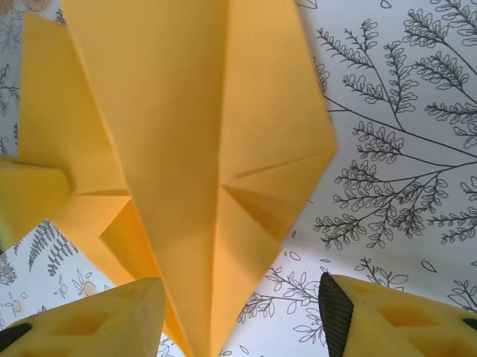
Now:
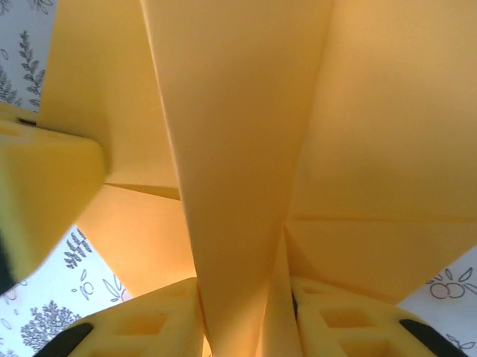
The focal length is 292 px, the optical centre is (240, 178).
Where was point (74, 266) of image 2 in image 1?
[54, 274]
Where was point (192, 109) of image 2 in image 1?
[87, 148]
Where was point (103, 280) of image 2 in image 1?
[73, 280]
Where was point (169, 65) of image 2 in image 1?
[72, 126]
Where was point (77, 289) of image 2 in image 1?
[57, 291]
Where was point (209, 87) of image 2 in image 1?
[94, 134]
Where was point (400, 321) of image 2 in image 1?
on the gripper
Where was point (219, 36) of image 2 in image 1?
[95, 106]
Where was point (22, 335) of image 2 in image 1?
hidden
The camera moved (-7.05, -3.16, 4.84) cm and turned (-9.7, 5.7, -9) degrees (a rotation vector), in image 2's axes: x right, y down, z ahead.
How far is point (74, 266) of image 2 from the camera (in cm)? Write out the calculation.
Match in image 1: (54, 274)
Lens distortion: small
Without the rotation = (54, 274) rotated by (9.7, -5.7, 9) degrees = (8, 194)
Shift in y = 194 - 266 = -72 px
Pixels from centre = 194 - 178 = 16 px
Depth = (focal length * move down - pixels from centre * move ahead) / shift = (292 * (-3.16) - 16 * 4.84) / (-72) = (-922.72 - 77.44) / (-72) = -1000.16 / (-72) = 13.9 cm
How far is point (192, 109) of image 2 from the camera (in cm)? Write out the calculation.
Match in image 1: (87, 148)
Lens distortion: small
Without the rotation = (87, 148) rotated by (9.7, -5.7, 9) degrees = (52, 64)
Shift in x = 52 - 192 = -140 px
Pixels from centre = 52 - 240 = -188 px
Depth = (focal length * move right - pixels from centre * move ahead) / shift = (292 * (-7.05) - (-188) * 4.84) / (-140) = (-2058.6 - (-909.92)) / (-140) = -1148.68 / (-140) = 8.2 cm
